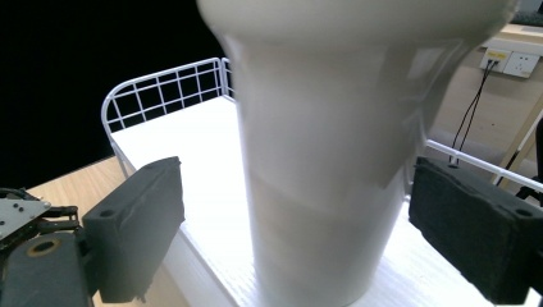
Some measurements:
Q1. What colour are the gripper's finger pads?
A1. The gripper's finger pads are black.

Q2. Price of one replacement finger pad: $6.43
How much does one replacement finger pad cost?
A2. $6.43

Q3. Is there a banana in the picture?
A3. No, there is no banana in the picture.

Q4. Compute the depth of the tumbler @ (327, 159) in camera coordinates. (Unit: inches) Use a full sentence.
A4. The tumbler @ (327, 159) lies at roughly 3.7 inches from the camera.

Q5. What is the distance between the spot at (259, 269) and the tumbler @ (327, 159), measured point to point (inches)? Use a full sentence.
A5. The vector from the spot at (259, 269) to the tumbler @ (327, 159) has a length of 3.7 inches.

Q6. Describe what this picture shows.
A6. A robot gripper's two dark fingers are on either side of a pale, smooth, cup-like object that stands on a white surface with a white wire rail around it.

